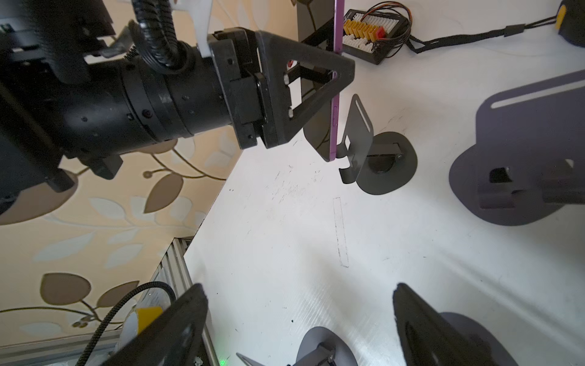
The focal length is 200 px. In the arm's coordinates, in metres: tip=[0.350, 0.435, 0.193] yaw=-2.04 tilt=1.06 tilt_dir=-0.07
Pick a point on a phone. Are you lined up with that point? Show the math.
Phone: pixel (320, 14)
Spot straight below the gripper: (391, 290)
Offset right in the image: about 0.025 m (as if seen from straight overhead; perspective puts the point's pixel left of the landing spot)
Offset up in the image: about 0.181 m
Image right, in the arm's axes = (cos(yaw), sin(yaw)) = (cos(-2.04), sin(-2.04)) = (-0.452, -0.892)
Image up, in the arm's axes = (-sin(yaw), cos(yaw)) = (0.892, -0.452)
Move = offset right * image right + offset up * image up = 0.025 * (-0.452, -0.892) + 0.181 * (0.892, -0.452) = (0.150, -0.104) m
Goal = tip + move = (0.350, 0.435) + (0.150, -0.104) = (0.500, 0.331) m
Length of the move = sqrt(0.150^2 + (-0.104)^2) = 0.183 m
Lined up (within 0.02 m)? 0.183 >= 0.02, so no
